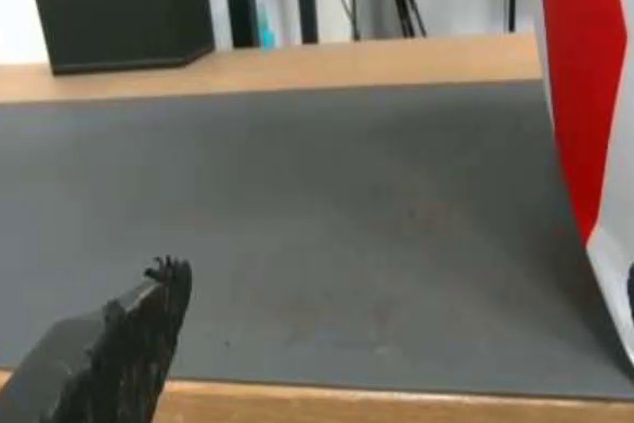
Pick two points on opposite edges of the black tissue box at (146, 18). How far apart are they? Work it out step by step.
Physical size ≈ 22.8 cm
Endpoints: (42, 29), (210, 12)
Size in pixels = √((210 - 42)² + (29 - 12)²) = 169 px
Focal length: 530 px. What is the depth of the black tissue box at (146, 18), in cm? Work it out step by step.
Distance = focal length × physical size / size in pixels = 530 × 22.8 / 169 = 71.5 cm
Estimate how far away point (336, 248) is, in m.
0.30
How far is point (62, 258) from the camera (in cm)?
32.4
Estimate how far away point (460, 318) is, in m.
0.24
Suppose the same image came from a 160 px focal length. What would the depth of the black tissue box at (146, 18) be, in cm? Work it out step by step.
Distance = focal length × physical size / size in pixels = 160 × 22.8 / 169 = 21.6 cm
